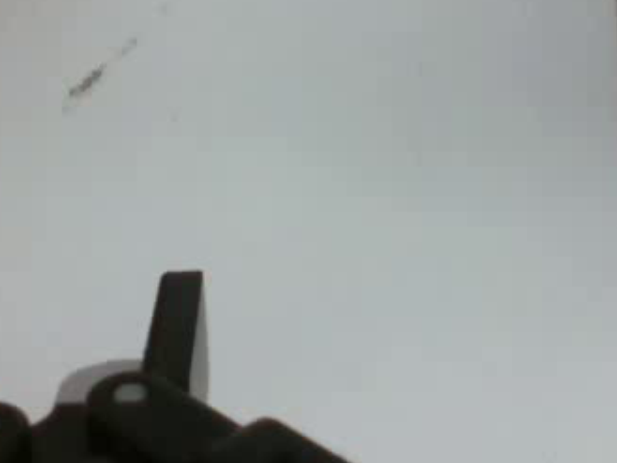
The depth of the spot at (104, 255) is 47.5 cm.
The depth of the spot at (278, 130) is 50.0 cm.
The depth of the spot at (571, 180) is 50.4 cm.
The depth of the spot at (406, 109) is 50.8 cm.
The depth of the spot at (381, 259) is 48.4 cm.
